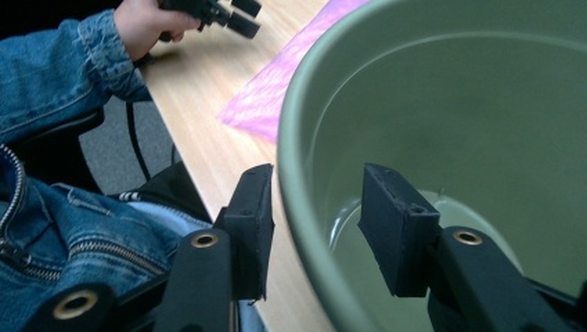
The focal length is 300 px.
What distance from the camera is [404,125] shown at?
0.694 ft

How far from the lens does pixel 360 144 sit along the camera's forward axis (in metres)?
0.207

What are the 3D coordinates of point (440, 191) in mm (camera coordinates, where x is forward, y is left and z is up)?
(233, -115, -20)

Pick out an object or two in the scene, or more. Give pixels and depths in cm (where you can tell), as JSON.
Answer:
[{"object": "denim sleeve", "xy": [62, 76], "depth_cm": 37.3}, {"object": "bucket", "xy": [305, 172]}]

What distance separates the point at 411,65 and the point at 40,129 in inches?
16.91

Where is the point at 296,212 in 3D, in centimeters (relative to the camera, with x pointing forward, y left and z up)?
(8.8, -0.1, -1.4)

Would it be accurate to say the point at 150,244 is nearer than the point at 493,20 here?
No

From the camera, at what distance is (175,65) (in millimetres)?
453

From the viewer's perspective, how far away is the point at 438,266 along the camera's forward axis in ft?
0.225

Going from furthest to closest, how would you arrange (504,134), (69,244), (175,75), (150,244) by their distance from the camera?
(175,75) > (150,244) > (69,244) > (504,134)

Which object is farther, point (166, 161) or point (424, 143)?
point (166, 161)

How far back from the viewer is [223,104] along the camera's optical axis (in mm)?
401

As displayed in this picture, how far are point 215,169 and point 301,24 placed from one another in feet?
0.968

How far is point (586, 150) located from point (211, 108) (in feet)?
1.195

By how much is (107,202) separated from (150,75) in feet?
0.715

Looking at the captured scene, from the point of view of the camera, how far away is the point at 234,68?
1.445 feet

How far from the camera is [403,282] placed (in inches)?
3.01

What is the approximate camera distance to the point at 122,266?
0.787 feet
